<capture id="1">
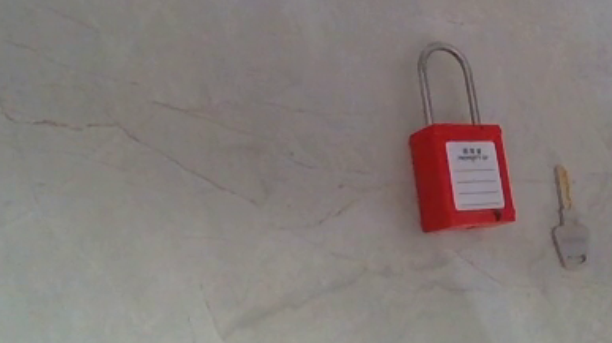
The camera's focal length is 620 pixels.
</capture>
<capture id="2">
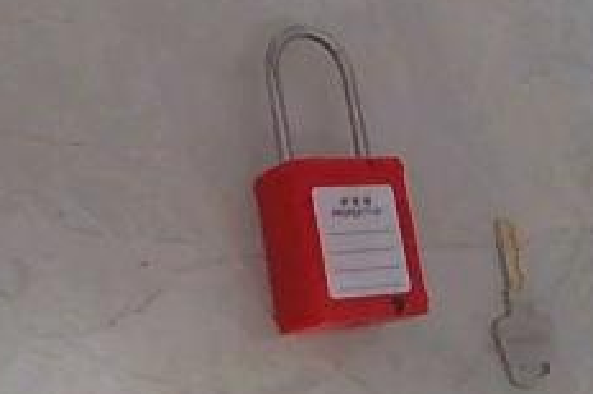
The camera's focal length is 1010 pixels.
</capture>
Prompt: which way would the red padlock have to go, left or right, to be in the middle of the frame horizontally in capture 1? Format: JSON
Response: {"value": "left"}

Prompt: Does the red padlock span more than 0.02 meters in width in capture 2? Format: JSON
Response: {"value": true}

